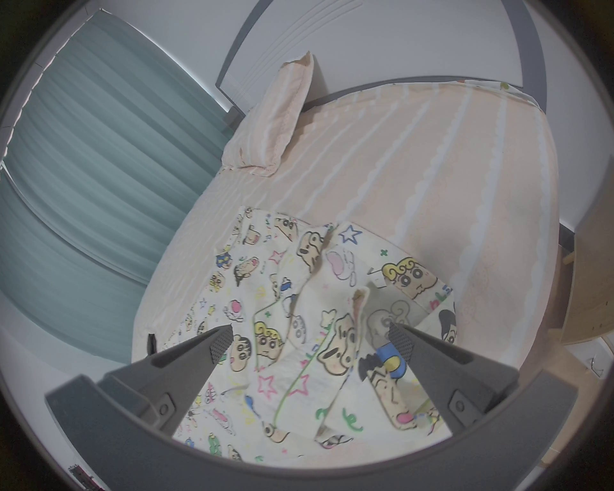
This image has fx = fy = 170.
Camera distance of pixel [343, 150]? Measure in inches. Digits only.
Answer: 11.7
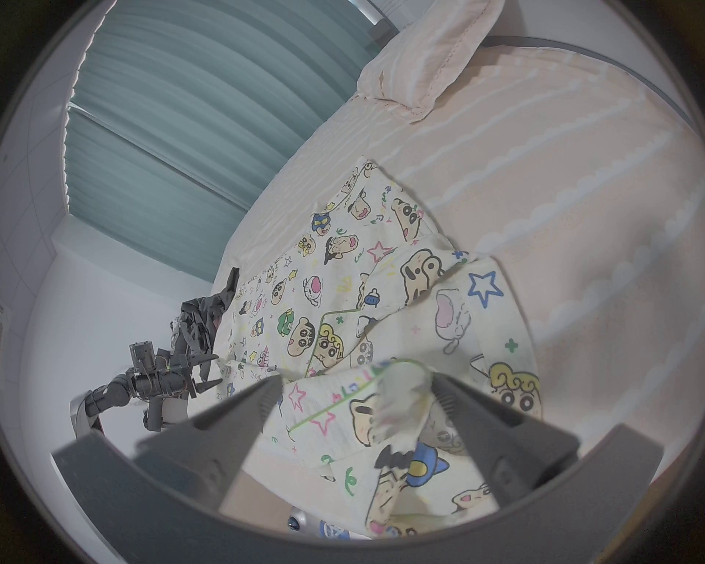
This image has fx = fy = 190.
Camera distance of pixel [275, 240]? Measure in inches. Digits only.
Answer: 19.7
